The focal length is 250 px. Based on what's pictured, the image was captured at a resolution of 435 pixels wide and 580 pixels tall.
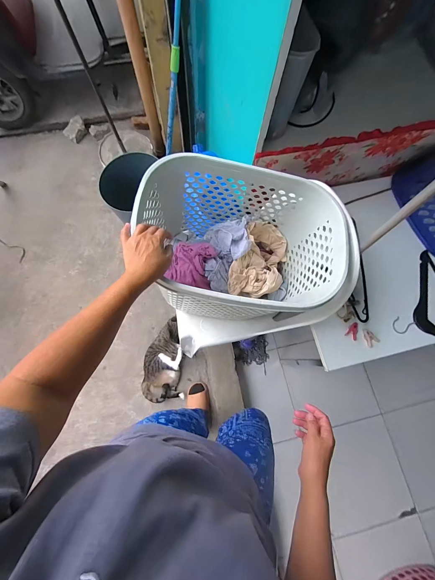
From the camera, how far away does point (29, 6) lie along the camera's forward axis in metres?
1.232

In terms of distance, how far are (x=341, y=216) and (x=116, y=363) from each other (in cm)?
112.1

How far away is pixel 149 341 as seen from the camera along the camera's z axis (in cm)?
123.3

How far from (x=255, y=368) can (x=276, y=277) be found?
0.655 m

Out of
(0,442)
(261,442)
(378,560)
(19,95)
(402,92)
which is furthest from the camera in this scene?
(19,95)

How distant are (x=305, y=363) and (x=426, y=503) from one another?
946 millimetres

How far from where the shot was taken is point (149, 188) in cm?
50.8

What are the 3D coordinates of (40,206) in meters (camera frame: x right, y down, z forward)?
(-0.932, -0.437, 1.316)

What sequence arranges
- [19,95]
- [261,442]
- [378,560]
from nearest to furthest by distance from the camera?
[261,442] → [378,560] → [19,95]

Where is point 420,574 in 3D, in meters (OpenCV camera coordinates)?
(0.768, 1.077, 0.946)

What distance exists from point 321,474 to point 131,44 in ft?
4.589

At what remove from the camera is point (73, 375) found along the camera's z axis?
306mm

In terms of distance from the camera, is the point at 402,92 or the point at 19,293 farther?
the point at 19,293

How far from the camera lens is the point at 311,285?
615mm

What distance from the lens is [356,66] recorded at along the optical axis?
796mm

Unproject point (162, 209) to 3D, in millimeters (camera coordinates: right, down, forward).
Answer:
(-186, -272, 845)

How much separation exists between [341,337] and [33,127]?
1844 mm

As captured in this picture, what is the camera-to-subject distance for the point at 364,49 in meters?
0.746

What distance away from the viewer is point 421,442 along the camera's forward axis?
1296mm

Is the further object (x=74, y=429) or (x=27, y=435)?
(x=74, y=429)

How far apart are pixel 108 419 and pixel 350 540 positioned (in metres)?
1.154

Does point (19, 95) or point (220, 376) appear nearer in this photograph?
point (220, 376)

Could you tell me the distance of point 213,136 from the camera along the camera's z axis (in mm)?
1085
